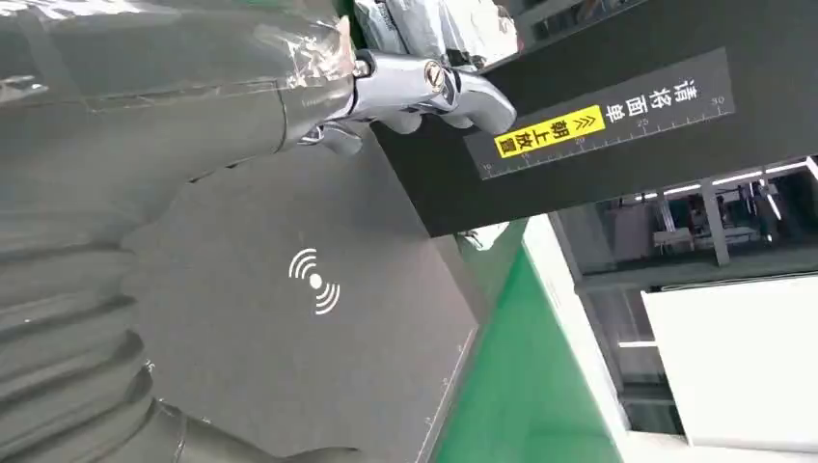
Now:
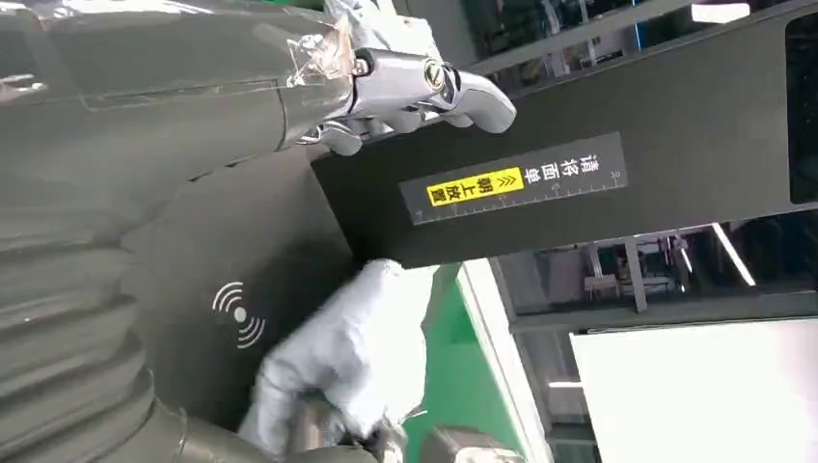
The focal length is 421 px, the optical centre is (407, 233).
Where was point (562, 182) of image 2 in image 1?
[651, 117]
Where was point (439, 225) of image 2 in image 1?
[510, 177]
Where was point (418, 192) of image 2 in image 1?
[485, 145]
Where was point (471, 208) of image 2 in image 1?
[544, 156]
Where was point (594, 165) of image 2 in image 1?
[691, 92]
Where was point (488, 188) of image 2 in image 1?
[563, 132]
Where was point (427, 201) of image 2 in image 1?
[496, 153]
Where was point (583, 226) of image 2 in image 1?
[677, 165]
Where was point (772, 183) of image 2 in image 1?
out of view
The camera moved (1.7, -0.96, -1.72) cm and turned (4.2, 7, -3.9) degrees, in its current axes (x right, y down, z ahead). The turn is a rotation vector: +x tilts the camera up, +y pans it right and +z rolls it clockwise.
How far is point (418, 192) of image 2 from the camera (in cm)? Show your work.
Same point in image 1: (485, 145)
Lens distortion: small
Corrected for the turn = (485, 145) rotated by (-4.2, -7, 3.9) degrees = (437, 182)
Shift in x = 437 − 418 = 19 px
Pixels from centre = 437 − 407 = 30 px
Depth = (focal length × move right − pixels from centre × move ahead) / shift = (421 × 1.7 − 30 × (-1.72)) / 19 = (715.7 − (-51.6)) / 19 = 767.3 / 19 = 40.4 cm
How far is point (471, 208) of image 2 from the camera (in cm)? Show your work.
Same point in image 1: (544, 156)
Lens distortion: small
Corrected for the turn = (544, 156) rotated by (-4.2, -7, 3.9) degrees = (492, 197)
Shift in x = 492 − 471 = 21 px
Pixels from centre = 492 − 407 = 85 px
Depth = (focal length × move right − pixels from centre × move ahead) / shift = (421 × 1.7 − 85 × (-1.72)) / 21 = (715.7 − (-146.2)) / 21 = 861.9 / 21 = 41.0 cm
